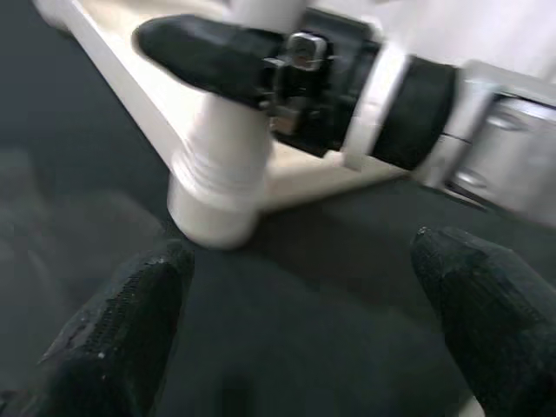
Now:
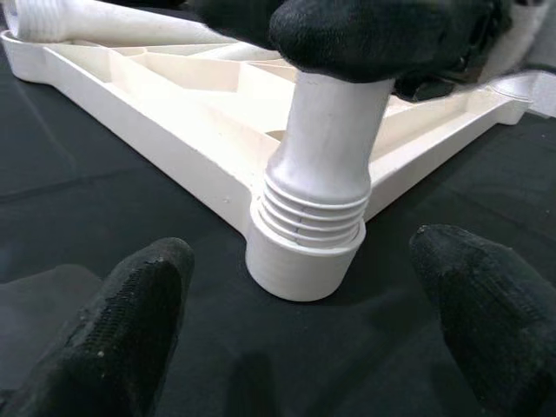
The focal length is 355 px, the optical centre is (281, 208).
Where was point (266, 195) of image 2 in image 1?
moved
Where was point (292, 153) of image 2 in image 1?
moved
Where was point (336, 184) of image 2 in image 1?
moved
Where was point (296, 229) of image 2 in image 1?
moved
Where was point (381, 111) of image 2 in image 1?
moved
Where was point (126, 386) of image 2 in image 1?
on the gripper
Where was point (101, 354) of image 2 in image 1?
on the gripper
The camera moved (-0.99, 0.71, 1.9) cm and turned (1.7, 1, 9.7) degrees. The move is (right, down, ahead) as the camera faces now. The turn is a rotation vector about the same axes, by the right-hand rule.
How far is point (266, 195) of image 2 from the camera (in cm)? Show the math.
Match in image 1: it moved, so can't triangulate
Depth ≈ 15.3 cm
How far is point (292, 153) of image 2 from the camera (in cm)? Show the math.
Match in image 1: it moved, so can't triangulate
Depth ≈ 14.1 cm
